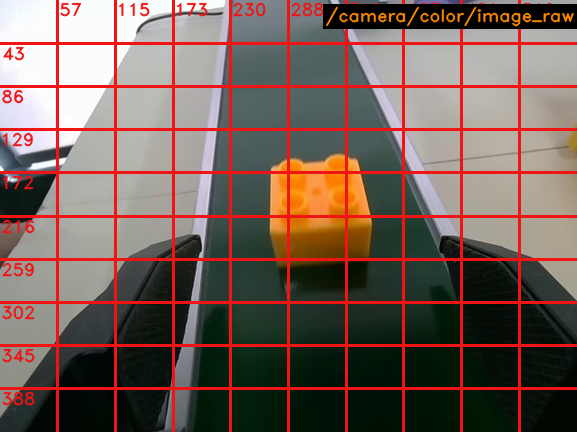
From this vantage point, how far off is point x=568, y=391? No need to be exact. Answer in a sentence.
The camera is 6 cm from point x=568, y=391.
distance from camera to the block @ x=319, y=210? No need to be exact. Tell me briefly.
Close to 10 cm.
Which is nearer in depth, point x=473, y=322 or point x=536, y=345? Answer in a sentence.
Point x=536, y=345 is nearer the lens.
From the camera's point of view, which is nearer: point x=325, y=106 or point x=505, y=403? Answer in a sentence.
That's point x=505, y=403.
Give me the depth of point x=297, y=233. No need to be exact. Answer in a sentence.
It's roughly 10 cm from the lens.
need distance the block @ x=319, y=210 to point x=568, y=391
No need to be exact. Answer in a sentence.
They're about 7 cm apart.
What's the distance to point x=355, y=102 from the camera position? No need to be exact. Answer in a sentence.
That's 18 cm.
